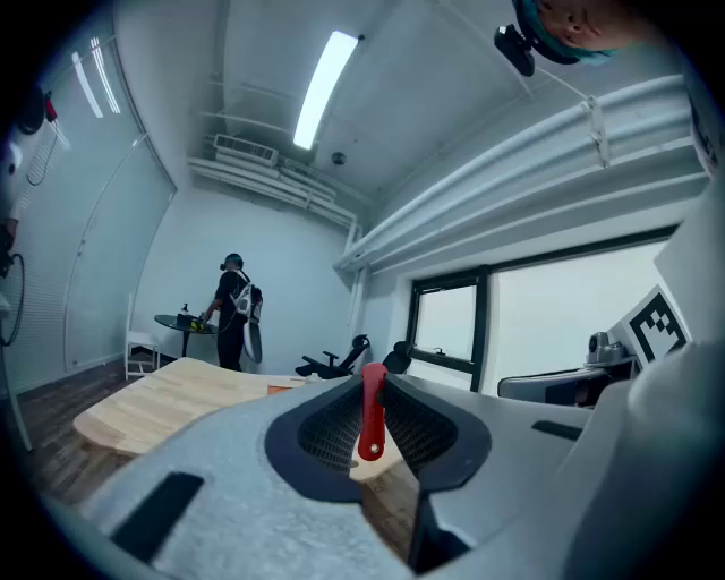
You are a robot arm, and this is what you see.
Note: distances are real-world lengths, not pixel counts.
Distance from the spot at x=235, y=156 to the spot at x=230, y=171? approximately 0.21 meters
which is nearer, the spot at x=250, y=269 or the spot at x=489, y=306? the spot at x=489, y=306
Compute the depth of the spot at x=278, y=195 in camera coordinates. approximately 2.15 meters
